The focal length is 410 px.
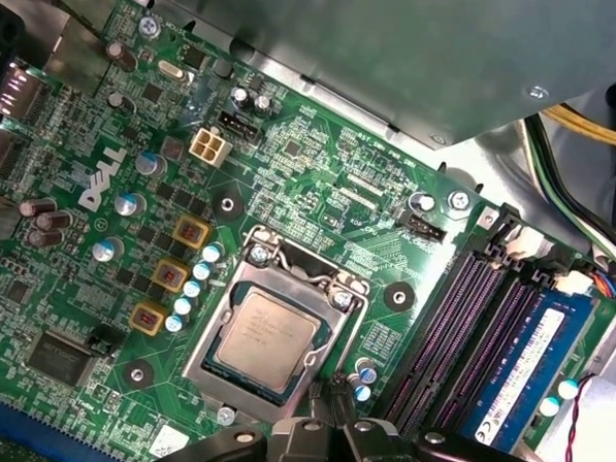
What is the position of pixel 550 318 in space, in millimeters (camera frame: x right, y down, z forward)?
(86, 31, 143)

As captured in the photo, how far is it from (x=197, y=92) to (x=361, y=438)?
0.128m

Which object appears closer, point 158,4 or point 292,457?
point 292,457

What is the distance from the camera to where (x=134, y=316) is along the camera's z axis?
150mm

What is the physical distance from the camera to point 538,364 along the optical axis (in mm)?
140

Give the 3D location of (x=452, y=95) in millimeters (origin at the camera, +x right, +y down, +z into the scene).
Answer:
(40, -37, 113)

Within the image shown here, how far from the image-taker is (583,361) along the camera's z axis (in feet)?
0.537

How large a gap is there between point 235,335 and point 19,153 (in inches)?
4.17

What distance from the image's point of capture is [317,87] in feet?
0.529

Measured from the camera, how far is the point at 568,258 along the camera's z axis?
0.464ft

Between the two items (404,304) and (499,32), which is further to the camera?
(404,304)

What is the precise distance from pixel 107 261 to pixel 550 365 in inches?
6.42

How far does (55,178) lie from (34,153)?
1.2 centimetres

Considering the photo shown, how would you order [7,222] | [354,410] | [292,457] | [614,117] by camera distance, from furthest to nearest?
[614,117], [7,222], [354,410], [292,457]

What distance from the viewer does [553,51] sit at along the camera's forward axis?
0.075 meters

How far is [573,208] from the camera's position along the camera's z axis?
0.515 ft

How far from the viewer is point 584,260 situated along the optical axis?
15.8 cm

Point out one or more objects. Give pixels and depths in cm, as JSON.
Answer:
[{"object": "green motherboard", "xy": [314, 203], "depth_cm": 15.7}]
